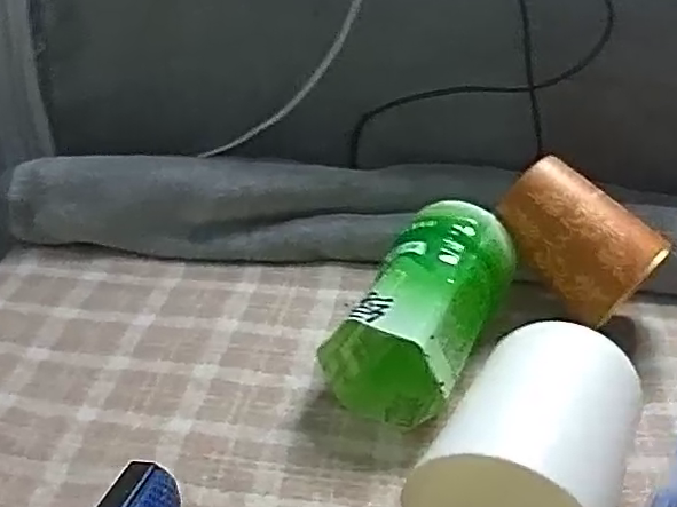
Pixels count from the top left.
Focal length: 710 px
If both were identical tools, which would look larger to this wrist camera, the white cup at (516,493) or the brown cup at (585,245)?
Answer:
The white cup
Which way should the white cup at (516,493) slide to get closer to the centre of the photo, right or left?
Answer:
Left
